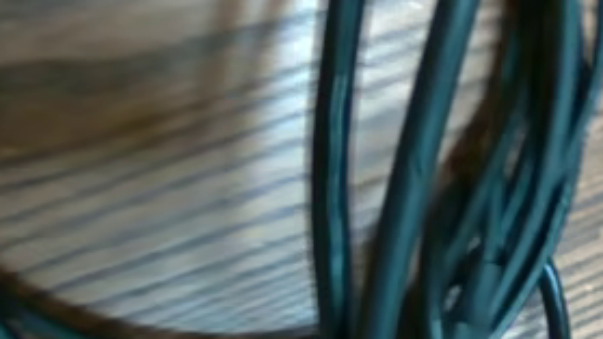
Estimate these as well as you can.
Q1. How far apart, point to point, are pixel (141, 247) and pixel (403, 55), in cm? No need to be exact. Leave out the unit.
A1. 6

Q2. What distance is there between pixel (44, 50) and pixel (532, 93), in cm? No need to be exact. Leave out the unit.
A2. 9

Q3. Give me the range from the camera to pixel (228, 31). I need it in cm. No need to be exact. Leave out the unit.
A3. 13

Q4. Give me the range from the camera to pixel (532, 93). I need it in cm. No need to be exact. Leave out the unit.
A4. 14

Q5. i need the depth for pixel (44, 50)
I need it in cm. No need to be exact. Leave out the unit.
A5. 12

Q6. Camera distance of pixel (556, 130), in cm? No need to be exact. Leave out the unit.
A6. 14

